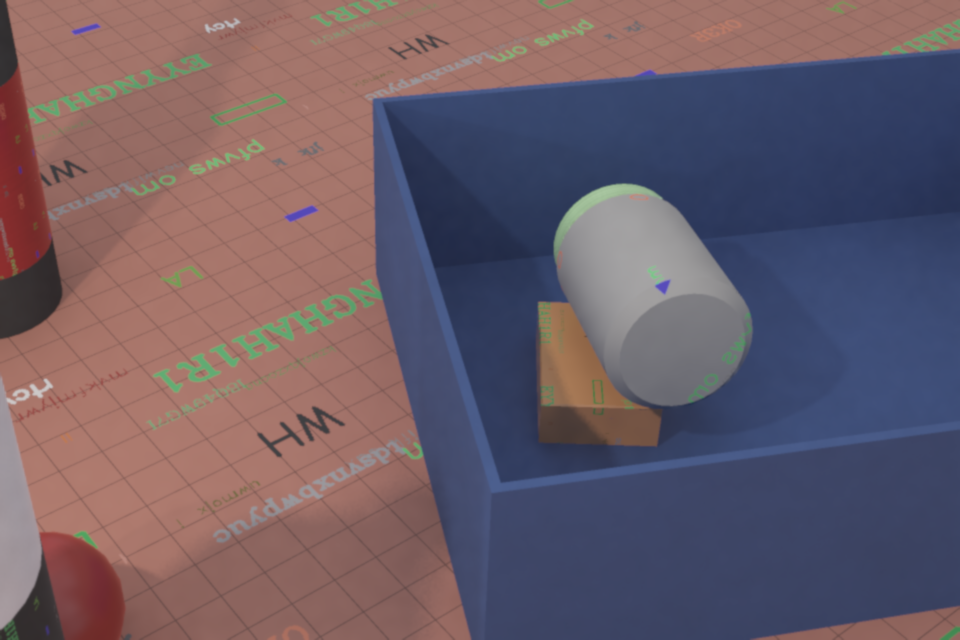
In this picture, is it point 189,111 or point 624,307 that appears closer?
point 624,307

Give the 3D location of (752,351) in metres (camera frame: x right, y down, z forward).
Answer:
(0.153, 0.018, 0.816)

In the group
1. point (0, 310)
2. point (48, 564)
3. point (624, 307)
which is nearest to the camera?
point (48, 564)

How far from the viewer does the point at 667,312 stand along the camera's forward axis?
0.68 m

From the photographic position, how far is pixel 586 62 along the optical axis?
106.9 cm

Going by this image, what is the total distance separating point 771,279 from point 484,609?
341 mm

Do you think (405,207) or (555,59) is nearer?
(405,207)

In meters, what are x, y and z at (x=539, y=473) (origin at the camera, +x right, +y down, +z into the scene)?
(0.030, 0.078, 0.738)

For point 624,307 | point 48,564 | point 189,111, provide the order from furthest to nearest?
point 189,111
point 624,307
point 48,564

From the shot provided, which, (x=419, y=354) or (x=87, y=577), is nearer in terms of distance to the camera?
(x=87, y=577)

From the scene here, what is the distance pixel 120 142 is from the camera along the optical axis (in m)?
0.97

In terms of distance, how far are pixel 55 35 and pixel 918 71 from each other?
618mm

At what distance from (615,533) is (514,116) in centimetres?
29.7

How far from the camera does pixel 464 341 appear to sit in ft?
2.68

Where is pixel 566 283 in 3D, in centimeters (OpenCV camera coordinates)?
(4.5, -1.9, 75.1)

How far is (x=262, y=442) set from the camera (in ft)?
2.47

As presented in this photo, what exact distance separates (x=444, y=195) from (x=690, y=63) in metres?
0.32

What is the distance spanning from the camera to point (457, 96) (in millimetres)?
795

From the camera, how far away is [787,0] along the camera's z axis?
3.791 ft

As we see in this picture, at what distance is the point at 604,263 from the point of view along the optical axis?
0.71 metres

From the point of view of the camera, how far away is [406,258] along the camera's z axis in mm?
728

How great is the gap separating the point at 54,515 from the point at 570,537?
272mm

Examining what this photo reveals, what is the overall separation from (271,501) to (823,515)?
270 millimetres
